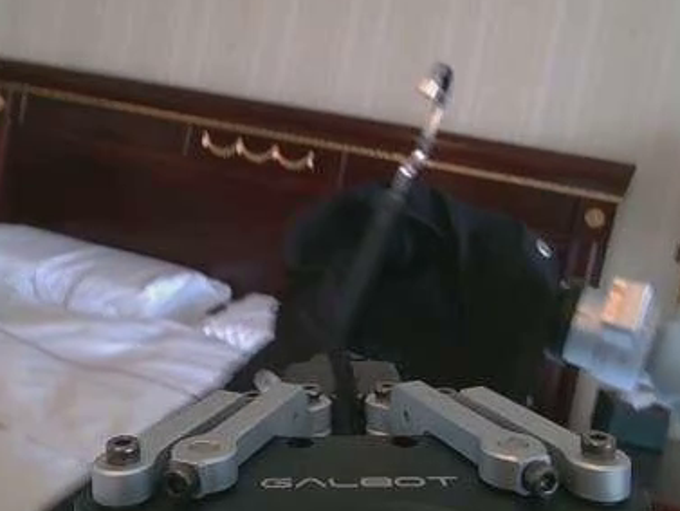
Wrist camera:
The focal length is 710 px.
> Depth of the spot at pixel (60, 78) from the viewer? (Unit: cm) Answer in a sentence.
From the lens, the spot at pixel (60, 78) is about 214.9 cm away.
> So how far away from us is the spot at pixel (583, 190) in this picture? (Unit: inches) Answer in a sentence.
Measured from the camera, the spot at pixel (583, 190) is 69.6 in away.
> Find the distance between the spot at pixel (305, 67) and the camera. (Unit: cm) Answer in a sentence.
The spot at pixel (305, 67) lies at roughly 200.0 cm from the camera.
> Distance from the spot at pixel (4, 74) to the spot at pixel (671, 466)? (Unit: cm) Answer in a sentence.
The estimated distance from the spot at pixel (4, 74) to the spot at pixel (671, 466) is 214.2 cm.
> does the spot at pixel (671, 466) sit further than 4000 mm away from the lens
No
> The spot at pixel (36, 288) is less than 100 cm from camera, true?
No
